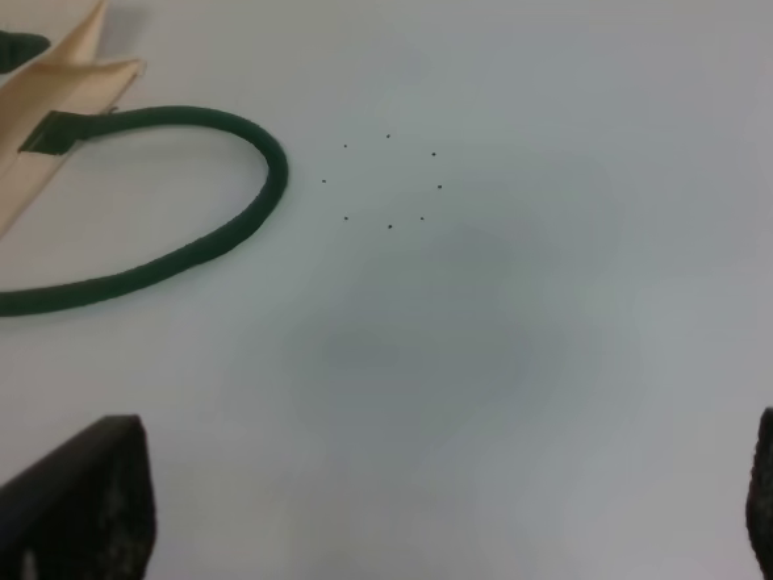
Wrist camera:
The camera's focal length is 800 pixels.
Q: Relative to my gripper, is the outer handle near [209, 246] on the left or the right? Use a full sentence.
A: Horizontally, the outer handle near [209, 246] is offset from the gripper to the left.
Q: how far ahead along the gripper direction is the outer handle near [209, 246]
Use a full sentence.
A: Counting only the direction the gripper points, the outer handle near [209, 246] is ahead of the jaw tips by 34.7 cm.
